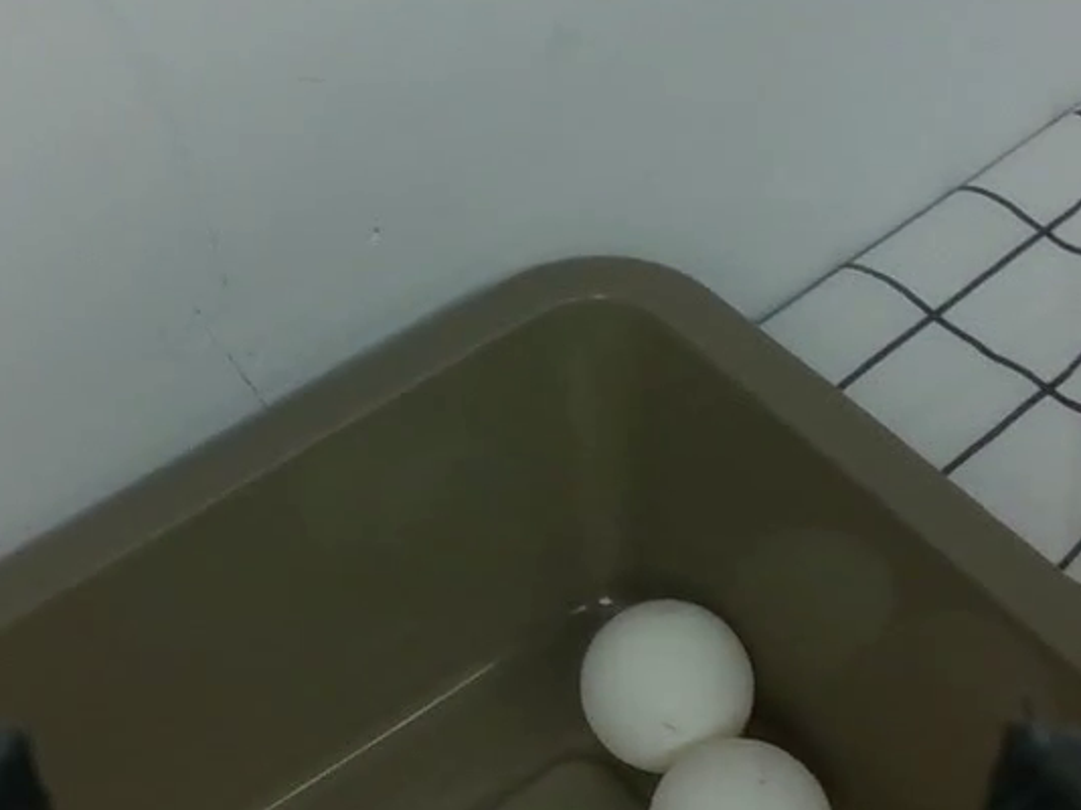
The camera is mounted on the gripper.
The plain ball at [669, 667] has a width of 0.039 m.
